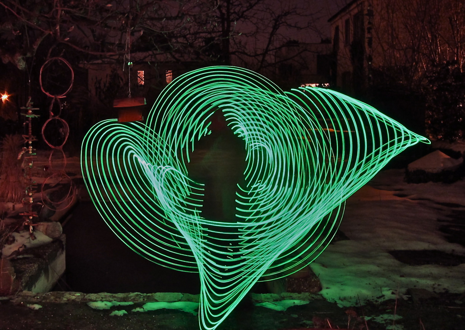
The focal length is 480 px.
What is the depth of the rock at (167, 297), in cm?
479.3
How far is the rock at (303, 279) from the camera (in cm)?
505.9
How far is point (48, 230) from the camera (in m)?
6.461
